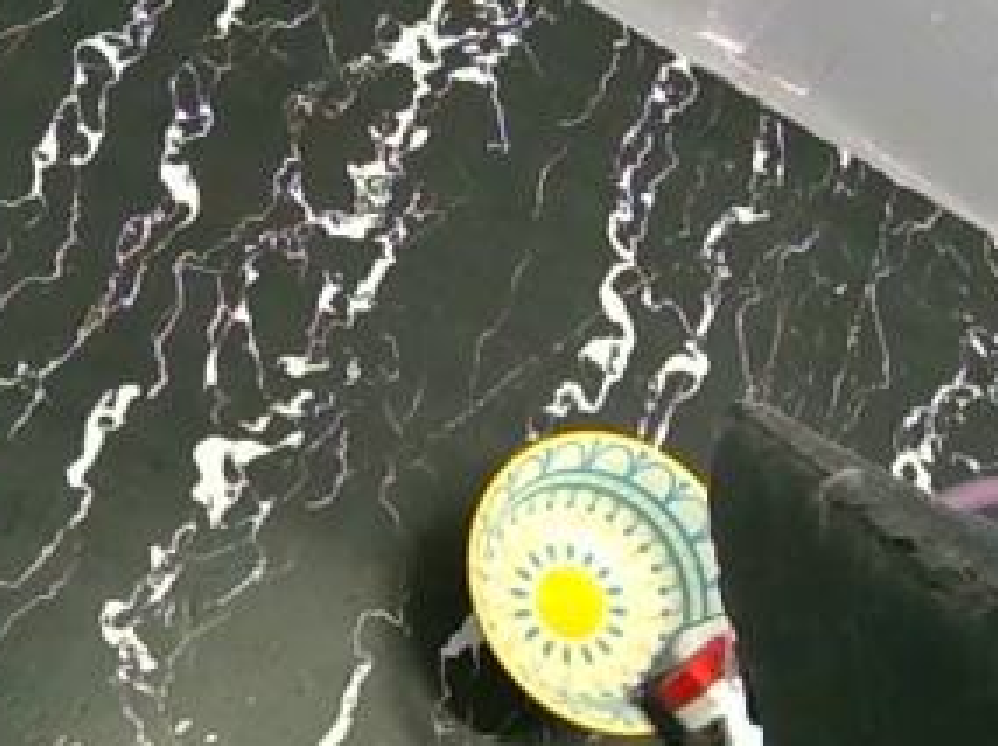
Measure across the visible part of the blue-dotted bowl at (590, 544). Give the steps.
Actual size ≈ 11.4 cm
Edges: (522, 685), (663, 451)
Size in the image = √((663 − 522)² + (685 − 451)²) = 273 px
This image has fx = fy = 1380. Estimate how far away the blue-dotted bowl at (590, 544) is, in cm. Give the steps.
Distance from the camera = focal length × actual size ÷ size in the image = 1380 × 11.4 ÷ 273 = 57.6 cm
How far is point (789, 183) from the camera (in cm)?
74.5
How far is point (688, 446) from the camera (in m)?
0.651
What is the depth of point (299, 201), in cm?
65.5
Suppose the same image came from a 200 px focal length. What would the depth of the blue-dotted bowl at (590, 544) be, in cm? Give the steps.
Distance from the camera = focal length × actual size ÷ size in the image = 200 × 11.4 ÷ 273 = 8.4 cm
